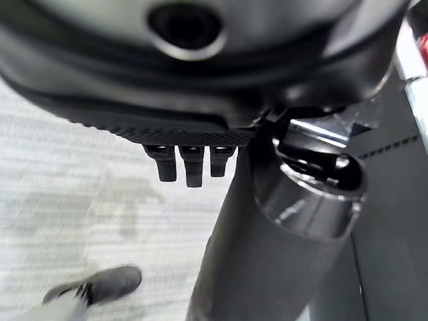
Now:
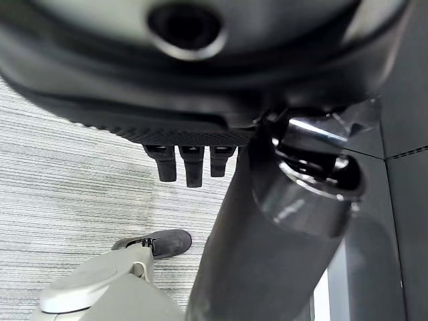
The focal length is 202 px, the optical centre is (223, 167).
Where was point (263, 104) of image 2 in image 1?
on the gripper
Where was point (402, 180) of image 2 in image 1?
hidden
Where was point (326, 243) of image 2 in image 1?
on the gripper
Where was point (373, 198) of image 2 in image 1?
hidden
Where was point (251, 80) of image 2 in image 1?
on the gripper
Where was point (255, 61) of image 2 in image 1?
on the gripper
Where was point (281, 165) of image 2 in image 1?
moved
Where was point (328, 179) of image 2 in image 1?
on the gripper
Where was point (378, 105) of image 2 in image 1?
on the gripper
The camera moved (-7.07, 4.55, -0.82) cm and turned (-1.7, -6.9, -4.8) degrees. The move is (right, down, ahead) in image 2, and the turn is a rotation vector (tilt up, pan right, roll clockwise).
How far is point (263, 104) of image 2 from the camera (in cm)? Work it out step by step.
Same point in image 1: it moves with the camera, so can't triangulate
Depth by eye ≈ 6.1 cm
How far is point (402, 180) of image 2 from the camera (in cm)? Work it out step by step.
Same point in image 1: hidden, so can't triangulate
Depth by eye ≈ 65.6 cm
